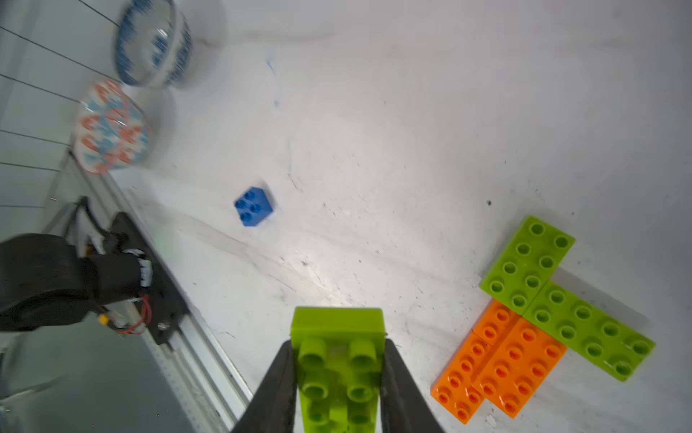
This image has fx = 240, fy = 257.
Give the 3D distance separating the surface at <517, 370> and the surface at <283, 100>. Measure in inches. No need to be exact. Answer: Best guess: 13 in.
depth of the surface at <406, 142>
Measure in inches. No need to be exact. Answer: The camera is 9 in from the surface at <406, 142>.
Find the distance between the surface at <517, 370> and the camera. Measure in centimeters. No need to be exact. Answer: The depth is 18 cm.
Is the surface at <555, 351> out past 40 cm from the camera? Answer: no
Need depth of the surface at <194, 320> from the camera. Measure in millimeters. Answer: Looks like 327 mm.
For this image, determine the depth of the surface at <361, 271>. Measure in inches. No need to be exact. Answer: Roughly 10 in.
